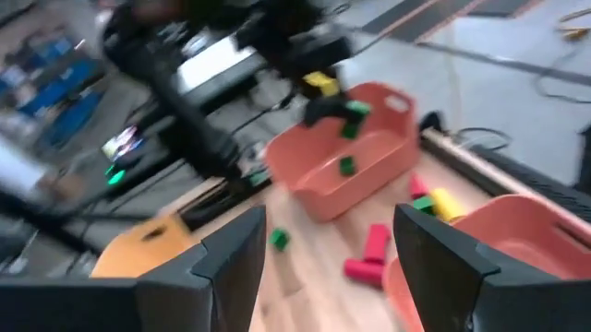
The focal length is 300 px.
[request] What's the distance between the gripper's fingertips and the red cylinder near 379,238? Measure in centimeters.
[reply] 37.4
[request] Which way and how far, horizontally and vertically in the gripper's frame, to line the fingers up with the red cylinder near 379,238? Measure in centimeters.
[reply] 11.0 right, then 20.5 down
